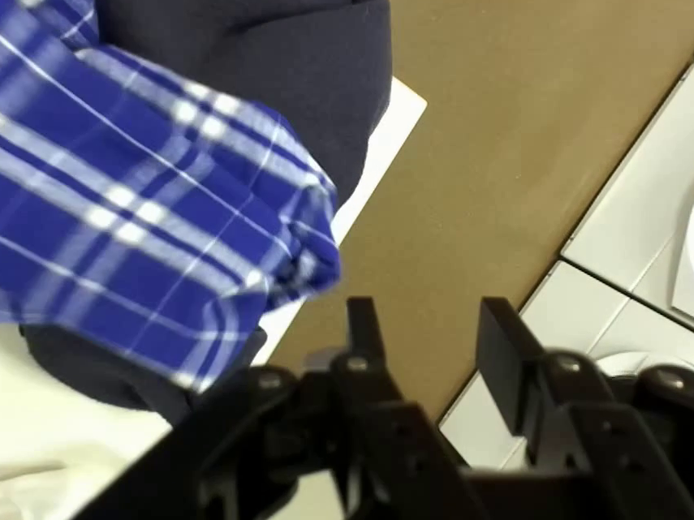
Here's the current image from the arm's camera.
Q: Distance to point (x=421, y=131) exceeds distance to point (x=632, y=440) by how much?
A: 4.8 ft
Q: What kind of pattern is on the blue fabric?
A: It has a plaid pattern with white and pale blue lines crossing over the blue.
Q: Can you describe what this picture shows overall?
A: A black two-fingered gripper reaches in from the bottom over a plain brown surface. At the left, blue plaid fabric lies with dark fabric on something white, and white tile-like panels run along the right side.
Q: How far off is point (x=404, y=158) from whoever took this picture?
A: 5.2 ft
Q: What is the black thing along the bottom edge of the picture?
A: It is a black mechanical gripper with two fingers pointing up into the view.
